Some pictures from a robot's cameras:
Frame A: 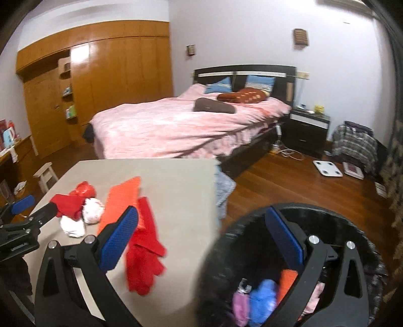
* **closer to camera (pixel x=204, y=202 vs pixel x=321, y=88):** Pixel x=204, y=202.
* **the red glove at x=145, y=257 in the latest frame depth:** 7.5 inches.
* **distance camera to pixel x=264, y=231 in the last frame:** 10.1 inches.
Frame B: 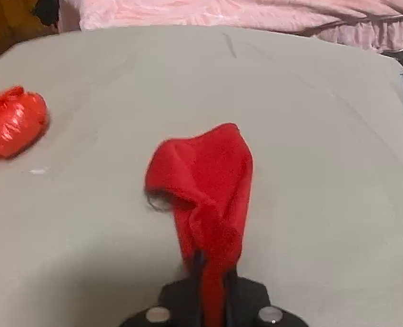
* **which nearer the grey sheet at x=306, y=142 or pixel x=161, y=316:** Pixel x=161, y=316.
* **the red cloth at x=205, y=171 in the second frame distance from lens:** 6.1 inches.
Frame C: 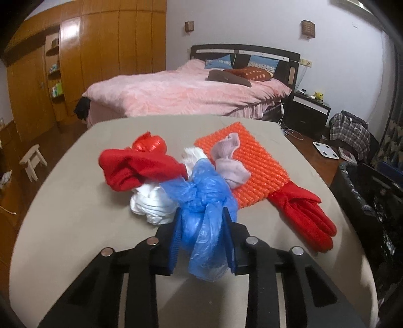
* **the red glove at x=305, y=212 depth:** 6.5 inches.
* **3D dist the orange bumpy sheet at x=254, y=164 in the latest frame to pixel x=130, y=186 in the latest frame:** 6.4 inches.
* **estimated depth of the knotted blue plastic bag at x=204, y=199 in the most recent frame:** 4.7 inches.
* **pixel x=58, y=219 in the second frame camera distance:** 6.0 inches.
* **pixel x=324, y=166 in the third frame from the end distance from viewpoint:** 48.7 inches.
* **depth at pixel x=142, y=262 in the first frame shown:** 7.2 inches.
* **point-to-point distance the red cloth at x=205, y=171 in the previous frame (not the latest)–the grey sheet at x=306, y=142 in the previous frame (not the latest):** 2.8 inches.
